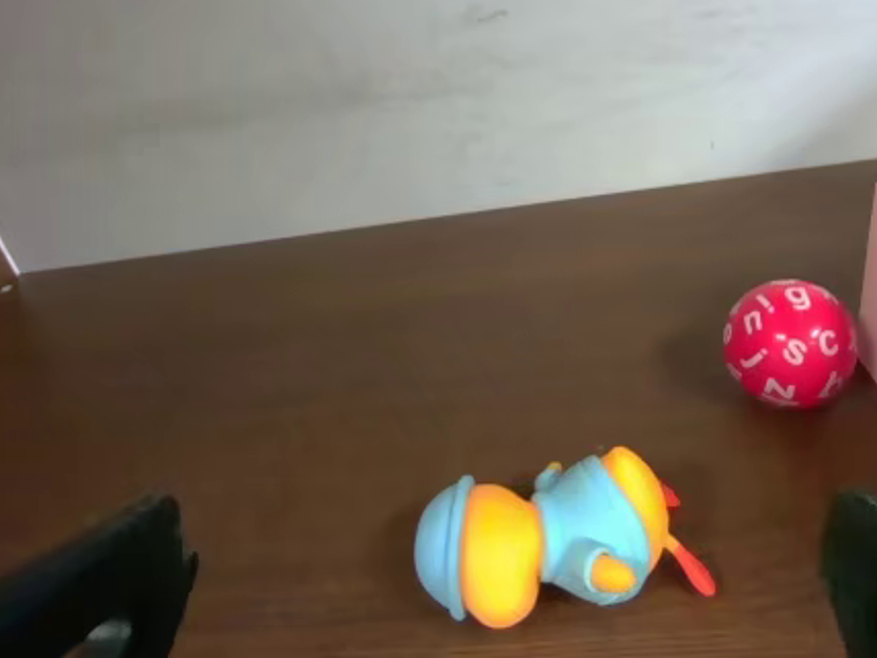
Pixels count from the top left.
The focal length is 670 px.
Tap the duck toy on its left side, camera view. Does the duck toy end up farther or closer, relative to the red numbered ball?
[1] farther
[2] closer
2
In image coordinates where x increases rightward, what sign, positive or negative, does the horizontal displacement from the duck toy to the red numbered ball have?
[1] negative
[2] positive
2
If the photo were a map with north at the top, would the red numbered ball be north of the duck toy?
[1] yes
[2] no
1
